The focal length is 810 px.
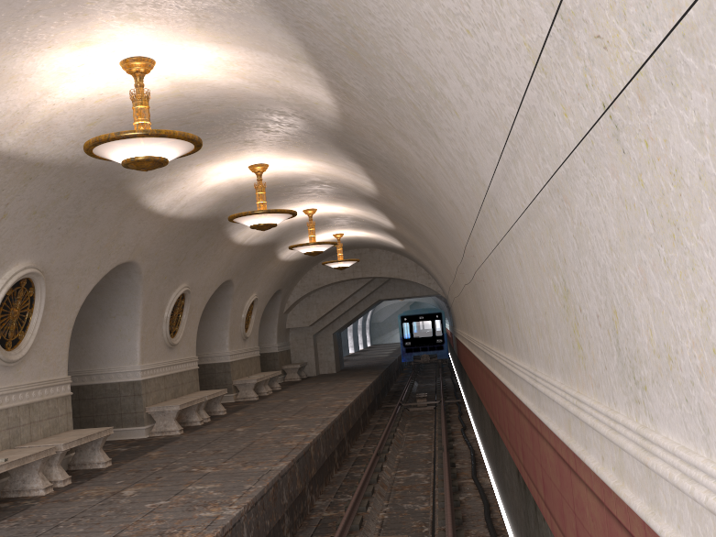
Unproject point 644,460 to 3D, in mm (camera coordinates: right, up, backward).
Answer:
(736, -494, -2128)

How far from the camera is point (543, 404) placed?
14.3ft

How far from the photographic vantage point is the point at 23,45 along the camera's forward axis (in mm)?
6125

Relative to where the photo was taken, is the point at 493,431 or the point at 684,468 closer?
the point at 684,468

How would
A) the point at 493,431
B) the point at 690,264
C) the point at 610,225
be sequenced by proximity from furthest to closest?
1. the point at 493,431
2. the point at 610,225
3. the point at 690,264

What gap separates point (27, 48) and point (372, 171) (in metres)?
4.87

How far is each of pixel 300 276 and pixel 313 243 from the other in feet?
31.9

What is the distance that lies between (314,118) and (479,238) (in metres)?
2.99

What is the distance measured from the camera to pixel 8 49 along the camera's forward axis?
609 cm

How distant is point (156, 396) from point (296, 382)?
10804 millimetres

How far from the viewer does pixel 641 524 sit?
2403 millimetres

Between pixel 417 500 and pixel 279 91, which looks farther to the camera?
pixel 417 500

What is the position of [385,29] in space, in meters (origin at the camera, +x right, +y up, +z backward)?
(0.13, 1.16, -3.96)

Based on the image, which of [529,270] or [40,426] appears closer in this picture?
[529,270]

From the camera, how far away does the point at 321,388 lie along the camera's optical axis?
2167 cm

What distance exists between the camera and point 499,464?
1100 centimetres

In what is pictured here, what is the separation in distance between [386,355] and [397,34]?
37.0 meters

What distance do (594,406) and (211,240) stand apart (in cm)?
1282

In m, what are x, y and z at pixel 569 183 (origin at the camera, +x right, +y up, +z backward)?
(0.61, 0.25, -2.40)

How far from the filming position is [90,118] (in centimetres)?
797

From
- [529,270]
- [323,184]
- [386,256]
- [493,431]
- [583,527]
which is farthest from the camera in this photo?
[386,256]

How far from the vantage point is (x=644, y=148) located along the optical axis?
1.64 m

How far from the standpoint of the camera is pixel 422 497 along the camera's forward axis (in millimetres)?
12557
